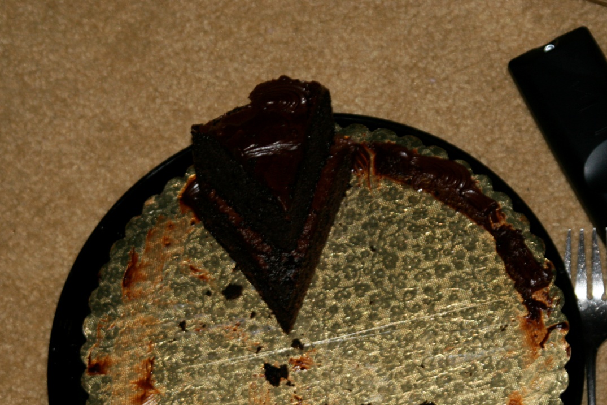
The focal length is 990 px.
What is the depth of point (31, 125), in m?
0.576
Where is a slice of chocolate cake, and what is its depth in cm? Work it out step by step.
Pixel: (271, 186)
Opposite edges: (273, 81), (280, 324)
Size in pixels = sqrt((280 - 273)**2 + (324 - 81)**2) = 243 px
Real size ~ 12.1 cm
Distance from the camera = focal length * real size / size in pixels = 990 * 12.1 / 243 = 49.3 cm
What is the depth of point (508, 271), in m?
0.500
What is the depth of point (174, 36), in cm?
58.9
